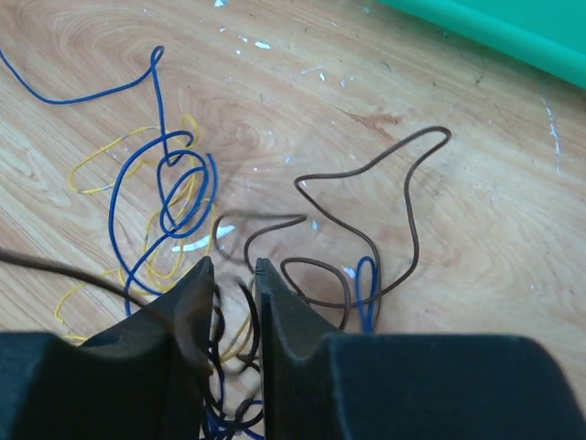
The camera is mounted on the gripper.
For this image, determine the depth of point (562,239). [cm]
The depth is 16.6 centimetres.
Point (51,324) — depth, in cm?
Roughly 19.6 centimetres.
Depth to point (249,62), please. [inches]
Its depth is about 8.1 inches.
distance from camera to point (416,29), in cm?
I'd estimate 19.3 centimetres.
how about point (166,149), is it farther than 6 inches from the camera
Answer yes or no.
Yes
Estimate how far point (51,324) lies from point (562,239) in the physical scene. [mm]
Approximately 240 millimetres.
